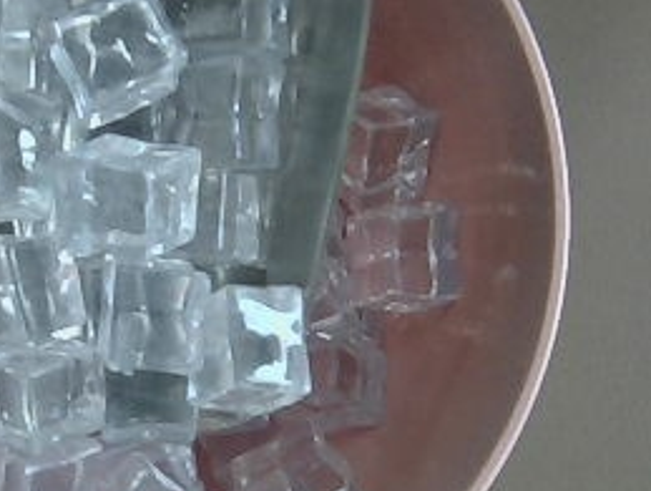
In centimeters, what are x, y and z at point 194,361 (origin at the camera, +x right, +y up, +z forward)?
(-2.7, -2.4, 23.9)

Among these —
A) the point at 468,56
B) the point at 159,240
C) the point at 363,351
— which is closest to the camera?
the point at 159,240

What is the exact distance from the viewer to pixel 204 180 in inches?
9.83

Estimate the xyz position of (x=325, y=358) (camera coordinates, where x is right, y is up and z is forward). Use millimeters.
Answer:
(0, -28, 290)

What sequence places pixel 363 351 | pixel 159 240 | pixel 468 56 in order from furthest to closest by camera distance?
pixel 363 351 → pixel 468 56 → pixel 159 240

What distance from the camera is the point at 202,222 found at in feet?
0.812

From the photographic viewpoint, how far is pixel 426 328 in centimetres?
29.8

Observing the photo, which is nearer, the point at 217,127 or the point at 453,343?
the point at 217,127

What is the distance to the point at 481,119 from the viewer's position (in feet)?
0.911

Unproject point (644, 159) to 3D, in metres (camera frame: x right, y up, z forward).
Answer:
(0.091, 0.024, 0.358)

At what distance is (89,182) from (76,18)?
1.37 inches

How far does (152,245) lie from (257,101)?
0.137 feet

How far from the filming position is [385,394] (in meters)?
0.298

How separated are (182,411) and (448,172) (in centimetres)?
9.1

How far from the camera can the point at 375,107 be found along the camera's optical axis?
0.296 metres

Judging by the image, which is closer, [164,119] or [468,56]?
[164,119]

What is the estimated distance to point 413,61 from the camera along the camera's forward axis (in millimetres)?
292

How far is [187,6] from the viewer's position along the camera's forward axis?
254 millimetres

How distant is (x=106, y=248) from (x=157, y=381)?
33 mm

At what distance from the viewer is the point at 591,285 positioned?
353 mm

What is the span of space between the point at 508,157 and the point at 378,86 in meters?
0.048

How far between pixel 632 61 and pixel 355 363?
132 millimetres
